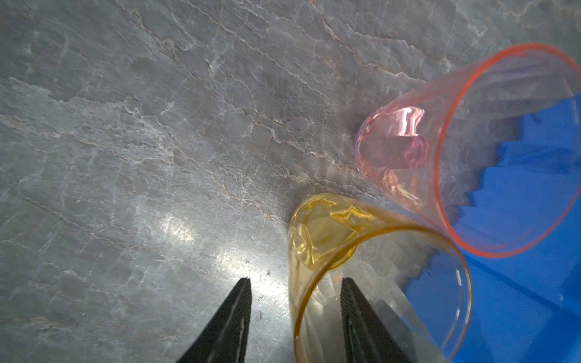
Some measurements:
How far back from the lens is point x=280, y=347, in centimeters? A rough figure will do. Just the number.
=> 18
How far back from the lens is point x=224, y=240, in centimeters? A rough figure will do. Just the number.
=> 16
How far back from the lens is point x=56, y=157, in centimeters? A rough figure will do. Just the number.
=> 13
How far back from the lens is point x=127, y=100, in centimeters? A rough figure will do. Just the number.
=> 13
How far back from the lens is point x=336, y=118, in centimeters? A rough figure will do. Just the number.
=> 16
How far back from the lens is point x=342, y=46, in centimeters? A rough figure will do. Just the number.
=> 15
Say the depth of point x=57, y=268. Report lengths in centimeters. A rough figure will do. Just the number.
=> 14
